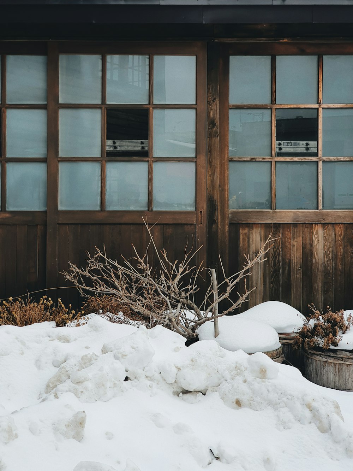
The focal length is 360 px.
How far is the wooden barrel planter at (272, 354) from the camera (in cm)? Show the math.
Edge pixels: (262, 352), (282, 345)
Actual size: about 16.2 cm
Apparent size = sqrt((282 - 262)^2 + (352 - 345)^2) = 21 px
Distance = focal length * actual size / apparent size = 360 * 16.2 / 21 = 277.7 cm
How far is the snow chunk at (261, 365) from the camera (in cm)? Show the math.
Edge pixels: (248, 366), (278, 366)
Actual size: about 18.9 cm
Apparent size = 278 - 248 = 30 px
Distance = focal length * actual size / apparent size = 360 * 18.9 / 30 = 226.8 cm
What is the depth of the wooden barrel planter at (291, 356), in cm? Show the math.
Edge pixels: (294, 333), (302, 374)
Actual size: about 37.7 cm
Apparent size = sqrt((302 - 294)^2 + (374 - 333)^2) = 42 px
Distance = focal length * actual size / apparent size = 360 * 37.7 / 42 = 323.1 cm
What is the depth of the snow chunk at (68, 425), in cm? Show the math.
Edge pixels: (53, 426), (85, 426)
Actual size: about 16.0 cm
Apparent size = 85 - 53 = 32 px
Distance = focal length * actual size / apparent size = 360 * 16.0 / 32 = 180.0 cm
